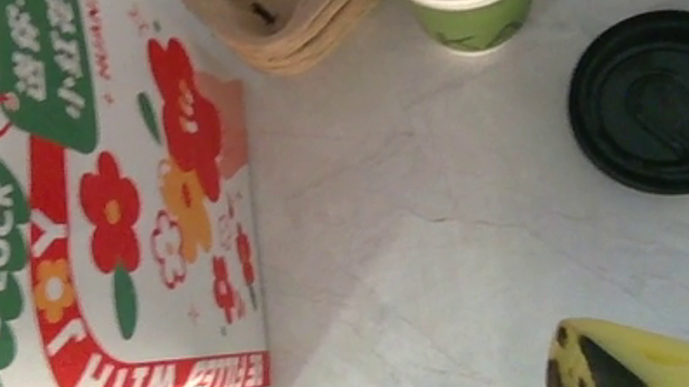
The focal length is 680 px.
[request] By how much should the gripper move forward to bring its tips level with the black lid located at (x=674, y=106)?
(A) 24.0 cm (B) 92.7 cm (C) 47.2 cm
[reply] A
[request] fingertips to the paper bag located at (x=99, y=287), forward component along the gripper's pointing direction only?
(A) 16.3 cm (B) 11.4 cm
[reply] B
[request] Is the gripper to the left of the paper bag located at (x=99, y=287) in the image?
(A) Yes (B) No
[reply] B
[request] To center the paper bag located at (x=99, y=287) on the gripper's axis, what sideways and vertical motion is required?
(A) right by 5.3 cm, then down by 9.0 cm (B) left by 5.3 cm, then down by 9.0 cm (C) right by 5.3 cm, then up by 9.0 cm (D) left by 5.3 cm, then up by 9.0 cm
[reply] B
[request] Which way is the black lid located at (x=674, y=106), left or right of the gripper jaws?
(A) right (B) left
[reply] A
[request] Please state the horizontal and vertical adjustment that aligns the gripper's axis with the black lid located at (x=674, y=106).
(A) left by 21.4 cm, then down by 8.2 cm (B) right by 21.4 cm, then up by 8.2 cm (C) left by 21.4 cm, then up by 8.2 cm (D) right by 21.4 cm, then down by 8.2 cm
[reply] D
